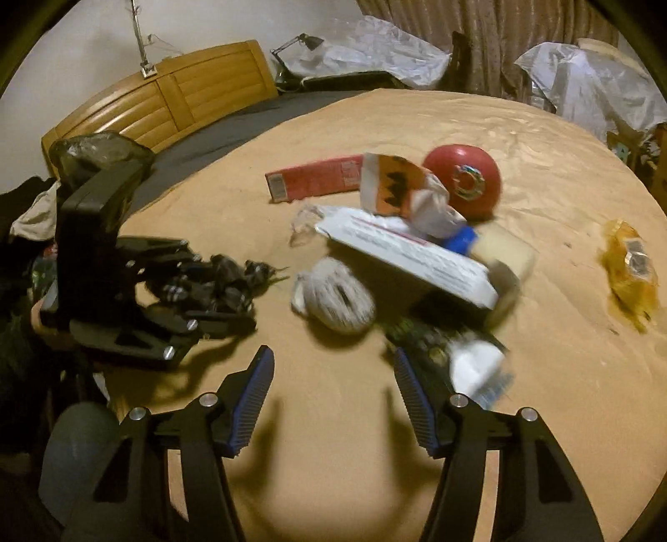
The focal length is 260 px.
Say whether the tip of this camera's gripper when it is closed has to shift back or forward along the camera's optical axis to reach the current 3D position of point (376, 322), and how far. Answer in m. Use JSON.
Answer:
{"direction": "forward", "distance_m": 0.030}

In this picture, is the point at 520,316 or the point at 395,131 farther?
the point at 395,131

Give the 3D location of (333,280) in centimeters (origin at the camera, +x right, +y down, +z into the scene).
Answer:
(0.1, -0.1, 14.8)

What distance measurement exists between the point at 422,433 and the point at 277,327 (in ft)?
0.41

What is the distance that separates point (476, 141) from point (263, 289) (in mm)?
439

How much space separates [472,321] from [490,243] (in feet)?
0.15

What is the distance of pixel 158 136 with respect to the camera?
0.94 meters

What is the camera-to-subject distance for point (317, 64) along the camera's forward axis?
1277 mm

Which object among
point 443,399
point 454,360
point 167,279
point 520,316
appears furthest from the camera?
point 167,279

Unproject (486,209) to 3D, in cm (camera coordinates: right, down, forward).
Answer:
(12.5, -5.9, 17.3)

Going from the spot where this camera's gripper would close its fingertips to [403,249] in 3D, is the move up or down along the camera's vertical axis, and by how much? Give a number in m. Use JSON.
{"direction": "up", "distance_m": 0.054}

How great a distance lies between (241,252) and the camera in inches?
9.20

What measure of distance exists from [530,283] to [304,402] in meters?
0.18

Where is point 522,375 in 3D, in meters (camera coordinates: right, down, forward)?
(0.111, 0.054, 0.109)

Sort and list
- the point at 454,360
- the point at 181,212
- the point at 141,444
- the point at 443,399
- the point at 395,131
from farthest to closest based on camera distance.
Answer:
the point at 395,131 > the point at 181,212 > the point at 454,360 > the point at 443,399 > the point at 141,444

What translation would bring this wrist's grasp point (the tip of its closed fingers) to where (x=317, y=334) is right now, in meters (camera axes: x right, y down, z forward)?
(-0.011, -0.002, 0.033)

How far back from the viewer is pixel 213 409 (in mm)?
66

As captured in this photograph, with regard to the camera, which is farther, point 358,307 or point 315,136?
point 315,136

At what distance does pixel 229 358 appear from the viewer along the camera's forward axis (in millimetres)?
161

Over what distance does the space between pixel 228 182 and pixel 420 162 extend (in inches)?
12.10

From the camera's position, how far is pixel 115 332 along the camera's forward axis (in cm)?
11.0

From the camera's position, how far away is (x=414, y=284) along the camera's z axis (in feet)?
0.57

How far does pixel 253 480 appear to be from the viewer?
103mm

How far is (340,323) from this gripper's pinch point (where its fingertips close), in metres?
0.02

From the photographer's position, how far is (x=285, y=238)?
0.23 meters

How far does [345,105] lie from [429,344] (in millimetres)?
863
